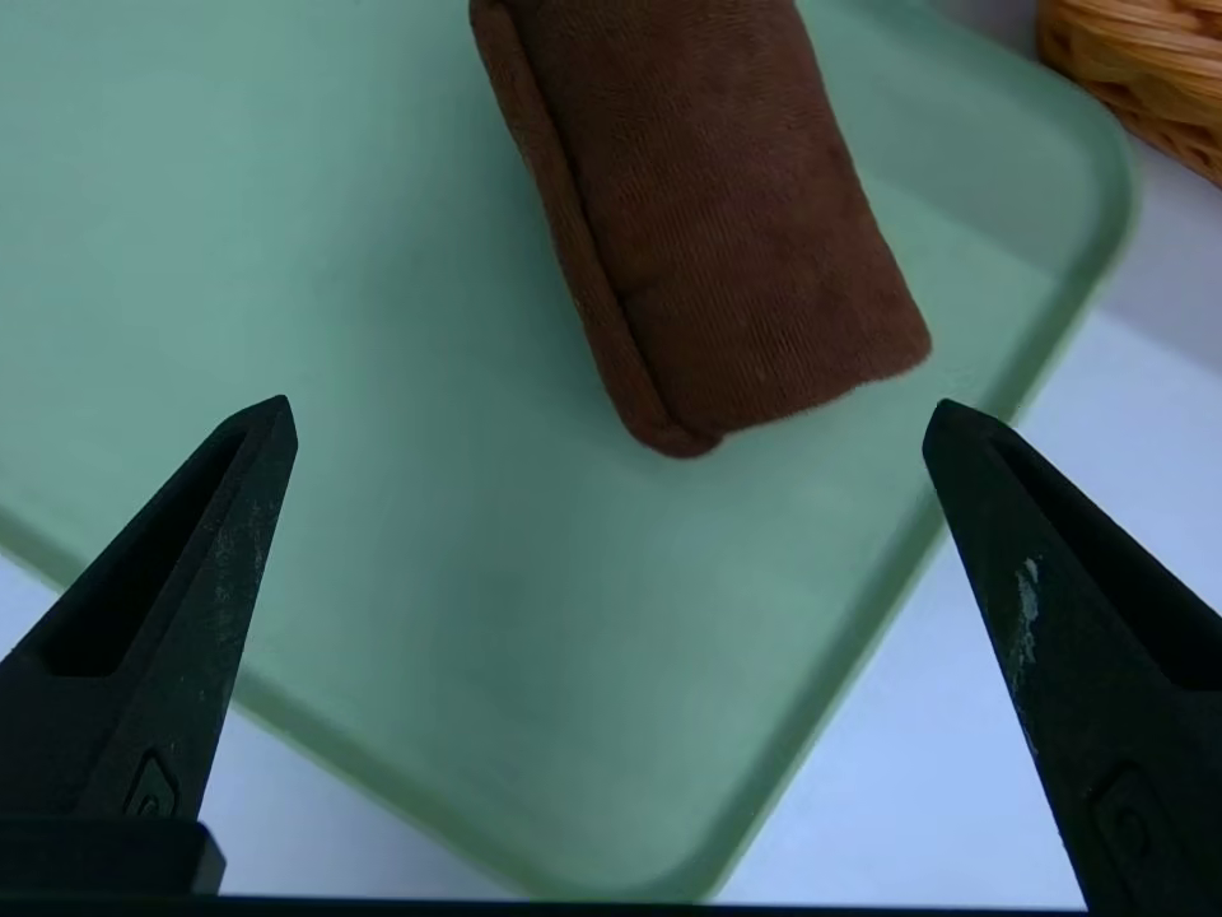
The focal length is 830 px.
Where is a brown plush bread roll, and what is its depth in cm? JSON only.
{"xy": [702, 217], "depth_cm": 17.7}
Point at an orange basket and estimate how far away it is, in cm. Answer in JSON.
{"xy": [1217, 102], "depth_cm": 16.4}
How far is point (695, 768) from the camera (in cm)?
23.8
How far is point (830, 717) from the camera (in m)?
0.236
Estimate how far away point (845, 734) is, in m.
0.237
